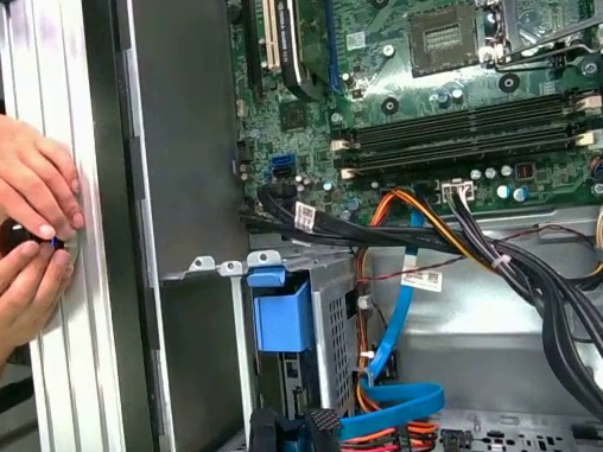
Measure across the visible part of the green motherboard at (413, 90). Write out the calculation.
Actual size ≈ 24.7 cm
Edges: (236, 90), (602, 90)
Size in the image = 602 - 236 = 366 px
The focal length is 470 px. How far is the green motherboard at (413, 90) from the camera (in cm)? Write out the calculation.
Depth = focal length × actual size / size in the image = 470 × 24.7 / 366 = 31.7 cm
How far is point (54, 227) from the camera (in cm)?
45.2
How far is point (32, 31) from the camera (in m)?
0.500
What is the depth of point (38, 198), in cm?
44.6
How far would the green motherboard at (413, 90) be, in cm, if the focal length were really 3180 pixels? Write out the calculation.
Depth = focal length × actual size / size in the image = 3180 × 24.7 / 366 = 214.6 cm
